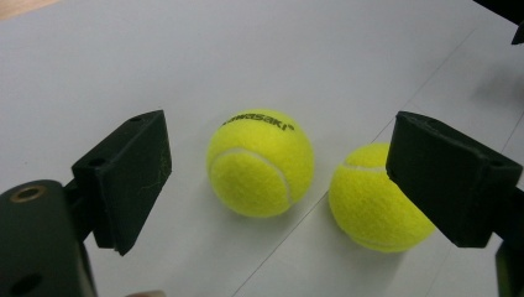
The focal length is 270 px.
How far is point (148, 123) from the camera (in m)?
0.086
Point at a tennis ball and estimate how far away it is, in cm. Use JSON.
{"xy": [261, 163], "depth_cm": 13.9}
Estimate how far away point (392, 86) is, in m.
0.269
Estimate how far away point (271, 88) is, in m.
0.241
